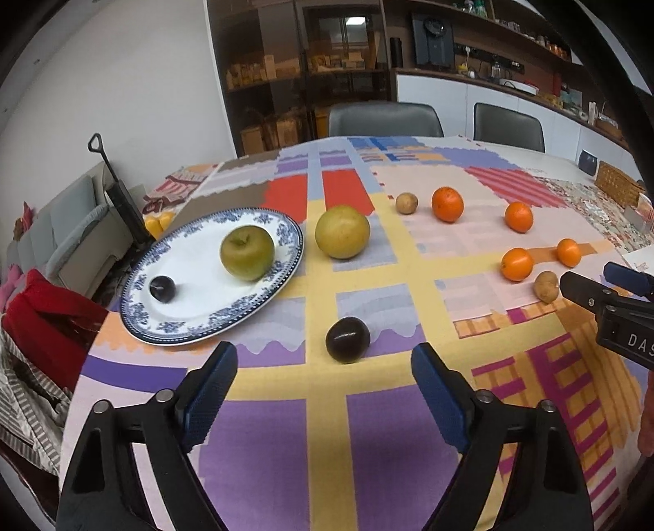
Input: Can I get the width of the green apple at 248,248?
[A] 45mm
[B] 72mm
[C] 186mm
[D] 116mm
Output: A
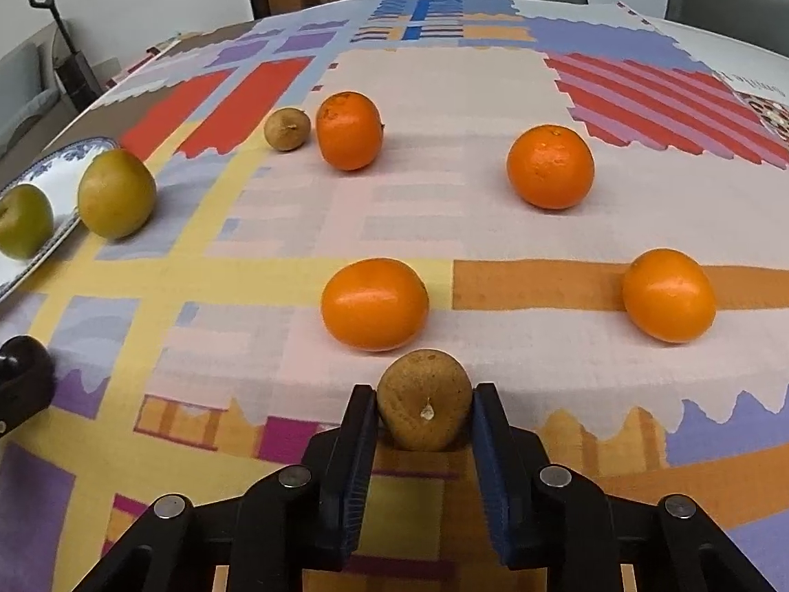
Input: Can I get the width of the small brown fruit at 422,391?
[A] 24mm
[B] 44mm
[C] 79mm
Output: A
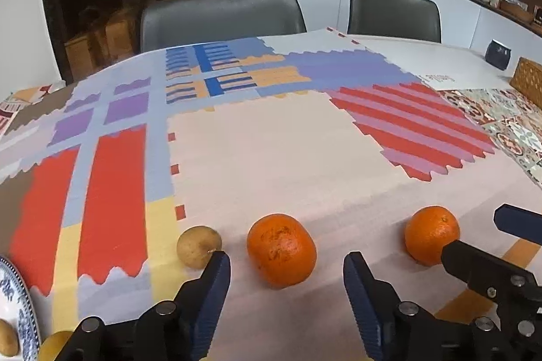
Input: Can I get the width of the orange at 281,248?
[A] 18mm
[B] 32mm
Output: B
